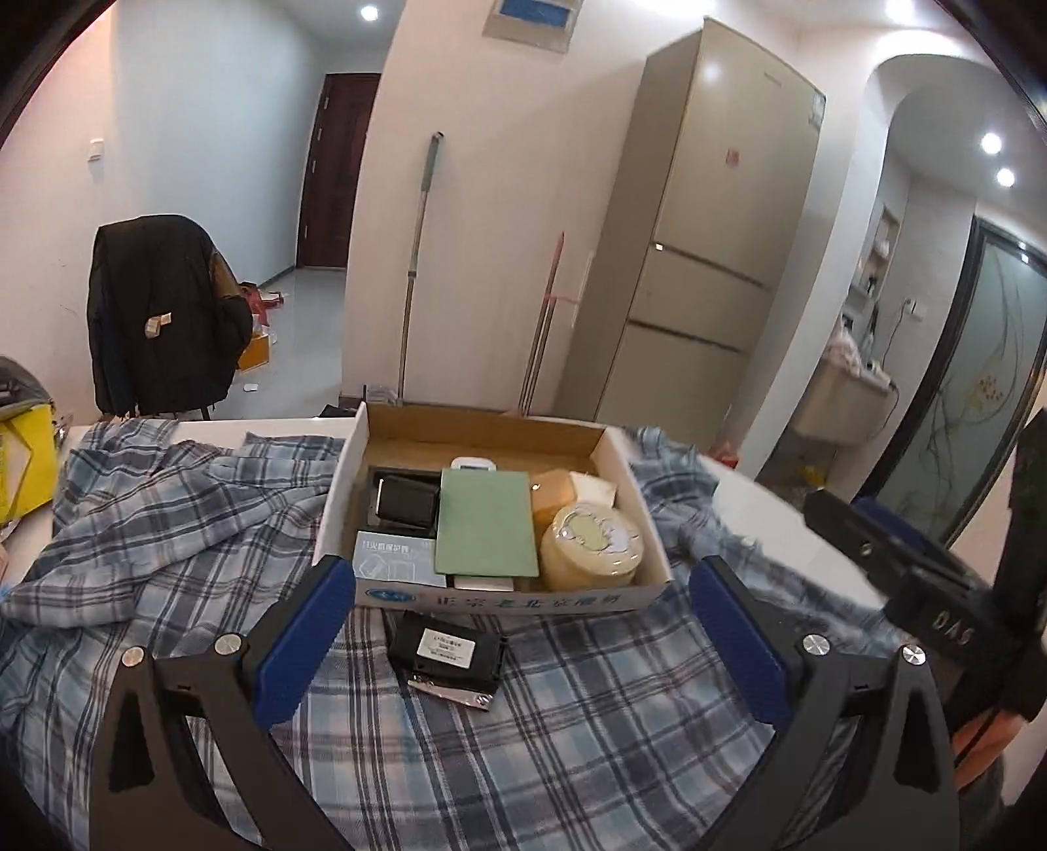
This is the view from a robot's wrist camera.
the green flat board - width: 7 cm
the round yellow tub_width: 8 cm
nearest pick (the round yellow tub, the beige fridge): the round yellow tub
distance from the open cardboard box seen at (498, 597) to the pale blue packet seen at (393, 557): 8 cm
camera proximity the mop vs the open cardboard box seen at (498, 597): the open cardboard box
